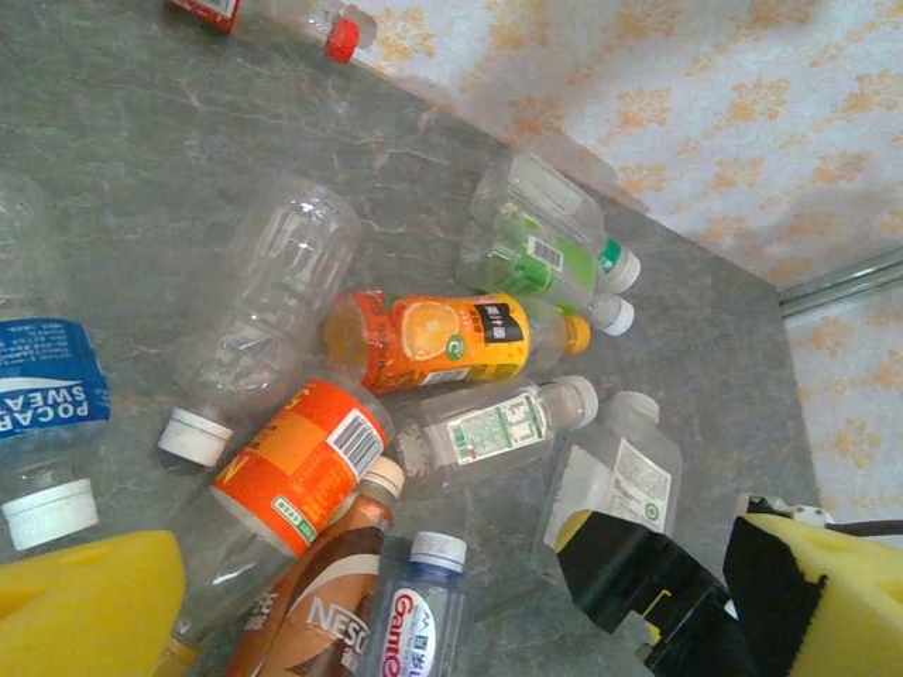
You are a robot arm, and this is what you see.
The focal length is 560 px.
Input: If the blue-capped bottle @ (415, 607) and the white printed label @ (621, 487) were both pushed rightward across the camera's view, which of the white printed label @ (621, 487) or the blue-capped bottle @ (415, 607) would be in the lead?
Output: The white printed label.
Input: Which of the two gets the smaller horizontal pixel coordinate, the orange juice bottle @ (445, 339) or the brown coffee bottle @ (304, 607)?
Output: The brown coffee bottle.
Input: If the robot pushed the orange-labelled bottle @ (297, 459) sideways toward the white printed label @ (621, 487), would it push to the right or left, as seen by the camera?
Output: Right.
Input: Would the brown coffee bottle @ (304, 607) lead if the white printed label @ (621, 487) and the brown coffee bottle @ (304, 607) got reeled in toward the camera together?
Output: Yes.
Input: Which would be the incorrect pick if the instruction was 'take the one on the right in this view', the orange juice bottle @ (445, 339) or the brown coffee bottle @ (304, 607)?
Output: The brown coffee bottle.
